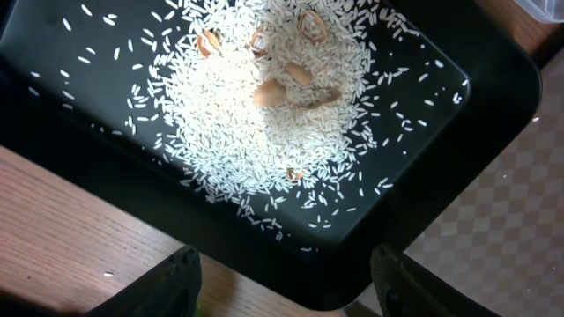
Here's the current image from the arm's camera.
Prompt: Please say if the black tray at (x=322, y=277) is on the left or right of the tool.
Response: right

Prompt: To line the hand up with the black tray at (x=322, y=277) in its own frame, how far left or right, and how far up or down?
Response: 1.1 in right and 3.8 in down

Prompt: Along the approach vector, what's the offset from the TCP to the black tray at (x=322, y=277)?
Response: about 3.1 in

